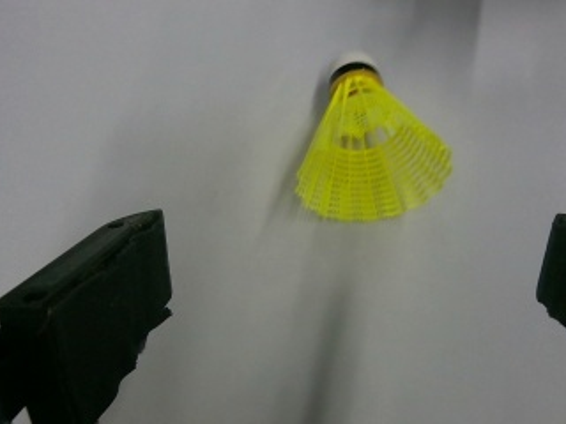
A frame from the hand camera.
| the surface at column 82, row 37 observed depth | 215mm |
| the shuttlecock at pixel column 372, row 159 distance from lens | 190mm |
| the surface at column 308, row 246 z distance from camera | 184mm |
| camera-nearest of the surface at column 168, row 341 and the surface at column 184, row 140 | the surface at column 168, row 341 |
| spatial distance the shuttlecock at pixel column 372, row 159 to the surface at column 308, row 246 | 54mm |
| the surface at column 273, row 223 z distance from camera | 187mm |
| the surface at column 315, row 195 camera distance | 184mm |
